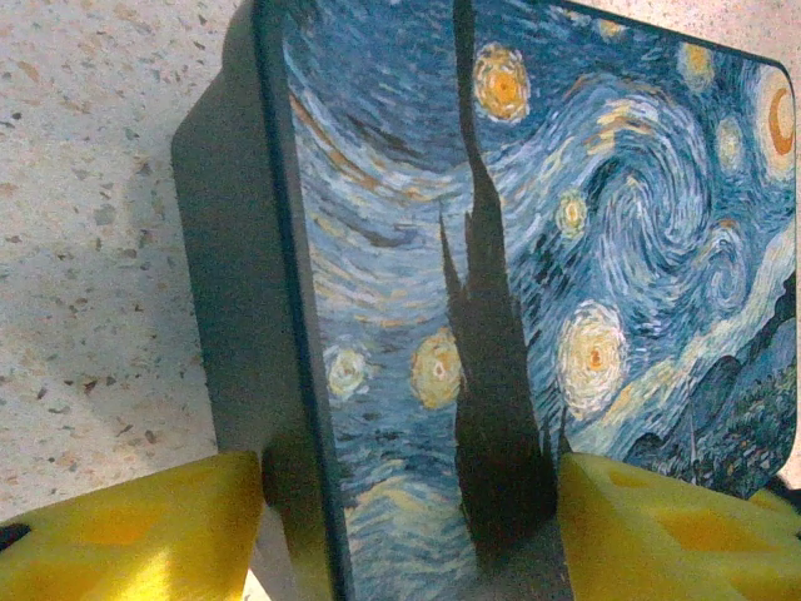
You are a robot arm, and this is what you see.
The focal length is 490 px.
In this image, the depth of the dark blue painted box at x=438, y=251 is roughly 74 mm.
